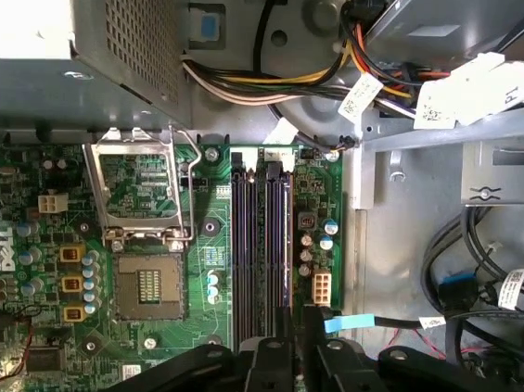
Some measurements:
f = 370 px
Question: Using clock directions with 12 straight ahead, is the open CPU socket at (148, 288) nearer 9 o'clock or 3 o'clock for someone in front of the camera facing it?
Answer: 3 o'clock.

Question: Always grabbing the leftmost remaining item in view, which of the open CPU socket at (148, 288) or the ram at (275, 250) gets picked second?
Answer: The ram.

